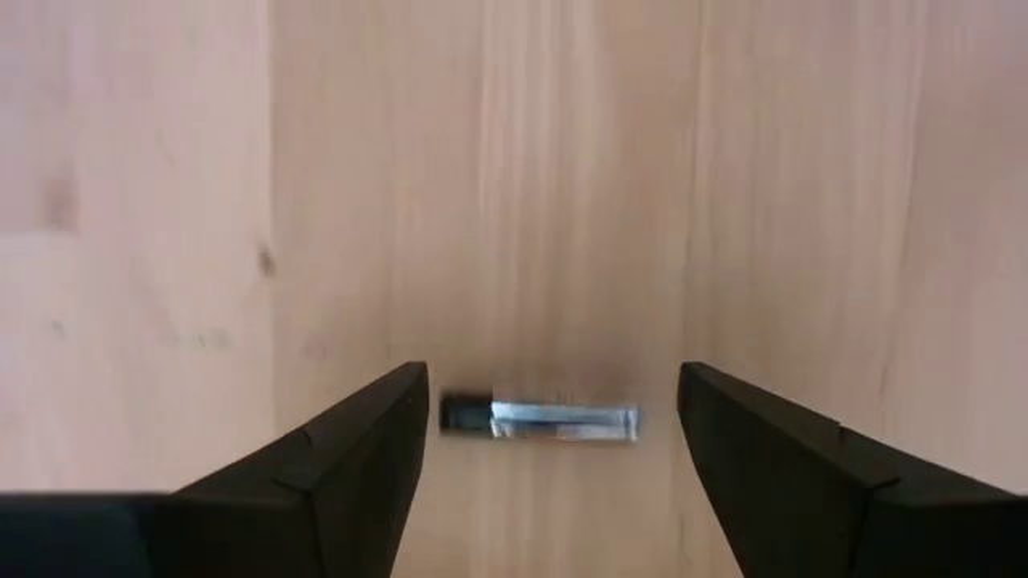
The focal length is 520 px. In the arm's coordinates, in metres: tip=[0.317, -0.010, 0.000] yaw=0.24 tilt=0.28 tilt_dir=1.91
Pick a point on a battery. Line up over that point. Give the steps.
Battery: at (540, 419)
Going straight down, the gripper lands at: (564, 376)
Offset right in the picture ≈ -0.006 m
Offset up in the picture ≈ -0.010 m
Picture right, in the arm's axes = (cos(yaw), sin(yaw)) = (cos(0.24), sin(0.24)) = (0.971, 0.238)
Picture up, in the arm's axes = (-sin(yaw), cos(yaw)) = (-0.238, 0.971)
Move = offset right × picture right + offset up × picture up = -0.006 × (0.971, 0.238) + (-0.010) × (-0.238, 0.971) = (-0.003, -0.011) m
New position = tip + move = (0.317, -0.010) + (-0.003, -0.011) = (0.314, -0.021) m
Distance to move = √((-0.003)² + (-0.011)²) = 0.011 m
Lined up to begin with (within 0.02 m)? 0.011 < 0.02, so yes
